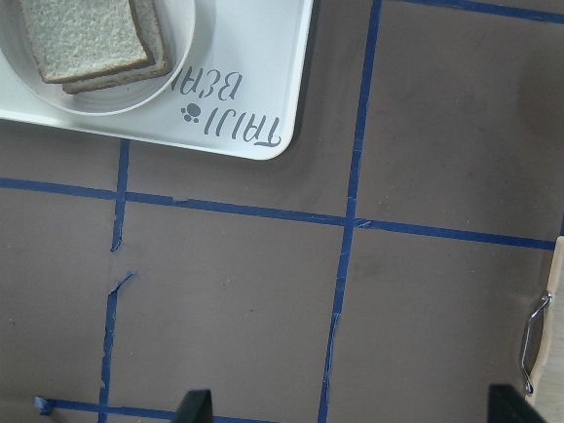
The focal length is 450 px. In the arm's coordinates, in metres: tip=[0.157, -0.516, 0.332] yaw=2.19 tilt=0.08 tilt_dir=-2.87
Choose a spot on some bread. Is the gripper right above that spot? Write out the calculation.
Bread: at (83, 39)
Spot straight below the gripper: (317, 277)
Error right in the picture ≈ -0.215 m
Error up in the picture ≈ 0.236 m
Picture right, in the arm's axes = (cos(yaw), sin(yaw)) = (cos(2.19), sin(2.19)) = (-0.580, 0.814)
Picture up, in the arm's axes = (-sin(yaw), cos(yaw)) = (-0.814, -0.580)
Move = error right × picture right + error up × picture up = -0.215 × (-0.580, 0.814) + 0.236 × (-0.814, -0.580) = (-0.067, -0.312) m
Target = tip + move = (0.157, -0.516) + (-0.067, -0.312) = (0.090, -0.828) m
Distance to move = √((-0.067)² + (-0.312)²) = 0.319 m
Lined up (within 0.02 m)? 0.319 ≥ 0.02, so no
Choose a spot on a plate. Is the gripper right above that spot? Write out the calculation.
Plate: at (178, 41)
Spot straight below the gripper: (317, 277)
Error right in the picture ≈ -0.138 m
Error up in the picture ≈ 0.249 m
Picture right, in the arm's axes = (cos(yaw), sin(yaw)) = (cos(2.19), sin(2.19)) = (-0.580, 0.814)
Picture up, in the arm's axes = (-sin(yaw), cos(yaw)) = (-0.814, -0.580)
Move = error right × picture right + error up × picture up = -0.138 × (-0.580, 0.814) + 0.249 × (-0.814, -0.580) = (-0.123, -0.257) m
Target = tip + move = (0.157, -0.516) + (-0.123, -0.257) = (0.034, -0.773) m
Distance to move = √((-0.123)² + (-0.257)²) = 0.285 m
Lined up (within 0.02 m)? 0.285 ≥ 0.02, so no
